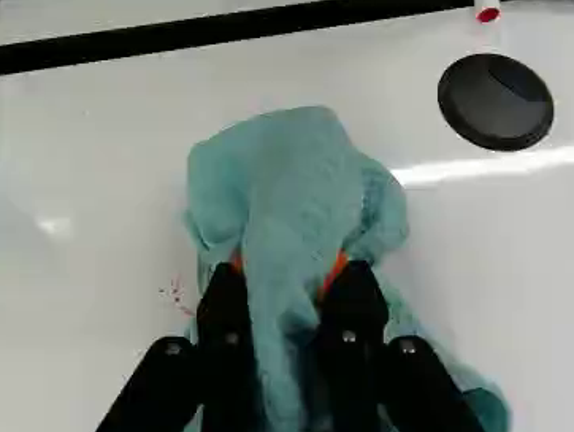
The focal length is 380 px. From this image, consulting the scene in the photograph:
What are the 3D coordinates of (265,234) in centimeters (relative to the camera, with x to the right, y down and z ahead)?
(-0.8, 0.6, 13.3)

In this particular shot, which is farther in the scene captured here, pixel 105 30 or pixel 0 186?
pixel 105 30

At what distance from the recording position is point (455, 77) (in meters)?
0.301

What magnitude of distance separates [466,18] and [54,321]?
1.312ft

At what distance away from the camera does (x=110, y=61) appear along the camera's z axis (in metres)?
0.310

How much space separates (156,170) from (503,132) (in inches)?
10.47

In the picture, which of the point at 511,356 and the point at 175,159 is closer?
the point at 511,356

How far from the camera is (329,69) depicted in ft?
1.007

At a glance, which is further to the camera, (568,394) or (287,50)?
(287,50)

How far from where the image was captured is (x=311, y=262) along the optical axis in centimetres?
13.3

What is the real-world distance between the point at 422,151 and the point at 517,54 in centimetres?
12.8

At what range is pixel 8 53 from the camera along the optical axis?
0.308 meters

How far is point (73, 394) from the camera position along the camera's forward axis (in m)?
0.240

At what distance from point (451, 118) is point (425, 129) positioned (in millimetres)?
22

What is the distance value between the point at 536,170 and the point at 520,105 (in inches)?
2.15

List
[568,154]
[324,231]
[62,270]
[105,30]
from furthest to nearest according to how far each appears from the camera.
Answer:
[105,30] → [568,154] → [62,270] → [324,231]

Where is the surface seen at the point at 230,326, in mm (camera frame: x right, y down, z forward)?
(-19, 36, 128)

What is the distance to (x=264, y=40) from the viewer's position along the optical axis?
1.034 feet

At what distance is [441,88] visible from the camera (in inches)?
11.80

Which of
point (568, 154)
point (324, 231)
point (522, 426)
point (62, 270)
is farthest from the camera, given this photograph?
point (568, 154)

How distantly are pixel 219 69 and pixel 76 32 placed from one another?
0.130 m

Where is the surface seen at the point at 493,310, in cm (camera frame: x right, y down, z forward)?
(13.6, 6.1, 25.4)

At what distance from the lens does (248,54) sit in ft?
1.021
